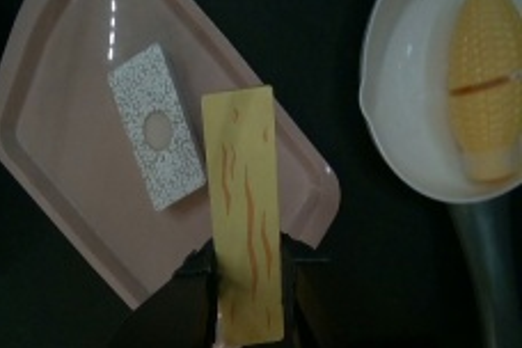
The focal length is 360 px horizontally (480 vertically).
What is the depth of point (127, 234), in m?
0.252
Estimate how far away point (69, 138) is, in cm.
24.7
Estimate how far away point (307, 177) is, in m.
0.231
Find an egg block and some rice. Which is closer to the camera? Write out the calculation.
Egg block: pixel (246, 209), depth ≈ 12.4 cm
Rice: pixel (161, 124), depth ≈ 21.6 cm
Depths: 12.4 < 21.6
Answer: egg block
